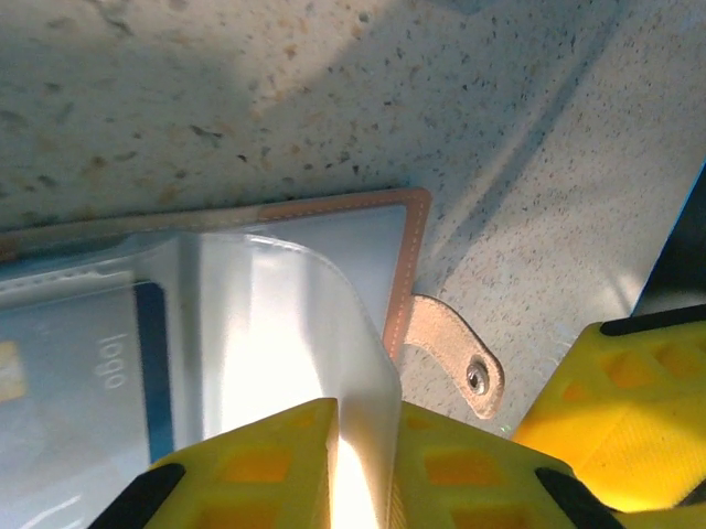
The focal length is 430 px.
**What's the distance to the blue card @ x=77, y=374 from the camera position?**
7.3 cm

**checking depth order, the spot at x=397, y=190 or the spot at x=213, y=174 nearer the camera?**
the spot at x=213, y=174

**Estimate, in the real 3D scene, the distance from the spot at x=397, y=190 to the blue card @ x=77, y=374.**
8.6 cm

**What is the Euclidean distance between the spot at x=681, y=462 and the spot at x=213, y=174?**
12.4 cm

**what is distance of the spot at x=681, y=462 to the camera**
9.9 cm

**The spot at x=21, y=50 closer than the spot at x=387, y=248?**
yes

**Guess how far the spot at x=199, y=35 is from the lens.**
7.5 cm

